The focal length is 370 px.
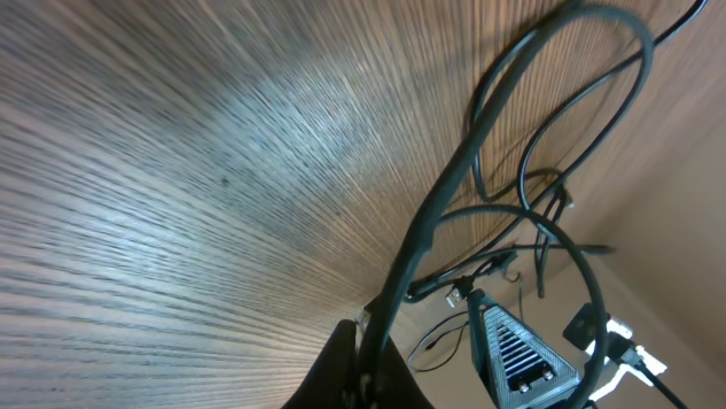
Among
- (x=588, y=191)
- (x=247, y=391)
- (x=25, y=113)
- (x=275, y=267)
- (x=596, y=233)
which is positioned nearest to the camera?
(x=25, y=113)

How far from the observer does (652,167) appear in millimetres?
469

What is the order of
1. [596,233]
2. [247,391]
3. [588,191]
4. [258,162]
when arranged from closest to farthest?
[258,162], [247,391], [588,191], [596,233]

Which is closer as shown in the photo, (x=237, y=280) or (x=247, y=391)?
(x=237, y=280)

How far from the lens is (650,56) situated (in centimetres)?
18.7

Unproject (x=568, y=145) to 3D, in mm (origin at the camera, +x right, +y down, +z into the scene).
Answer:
(127, -37, 229)

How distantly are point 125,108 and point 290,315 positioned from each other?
5.75 inches

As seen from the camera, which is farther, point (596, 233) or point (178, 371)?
point (596, 233)

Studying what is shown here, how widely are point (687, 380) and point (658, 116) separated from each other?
0.888 meters

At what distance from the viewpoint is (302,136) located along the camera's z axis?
0.101 metres

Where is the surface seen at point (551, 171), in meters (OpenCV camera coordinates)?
(0.127, -0.022, 0.251)

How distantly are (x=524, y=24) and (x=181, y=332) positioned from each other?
6.56 inches

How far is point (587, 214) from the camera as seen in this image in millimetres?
478

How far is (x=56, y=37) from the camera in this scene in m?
0.058

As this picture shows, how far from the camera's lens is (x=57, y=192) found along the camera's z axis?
3.01 inches

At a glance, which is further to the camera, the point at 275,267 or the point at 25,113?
the point at 275,267

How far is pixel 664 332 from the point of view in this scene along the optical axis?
888 millimetres

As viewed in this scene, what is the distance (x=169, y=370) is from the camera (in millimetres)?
168

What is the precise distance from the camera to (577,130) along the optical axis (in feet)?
0.715

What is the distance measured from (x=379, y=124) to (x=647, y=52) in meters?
0.157

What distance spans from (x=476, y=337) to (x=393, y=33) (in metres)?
0.289

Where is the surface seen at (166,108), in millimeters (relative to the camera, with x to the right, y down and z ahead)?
(-40, -20, 76)

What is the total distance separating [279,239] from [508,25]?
102mm
